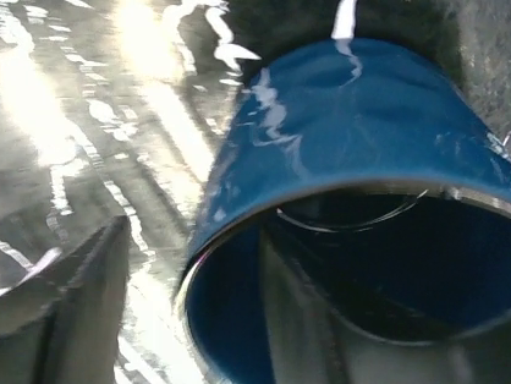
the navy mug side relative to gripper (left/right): right
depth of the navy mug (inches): 4
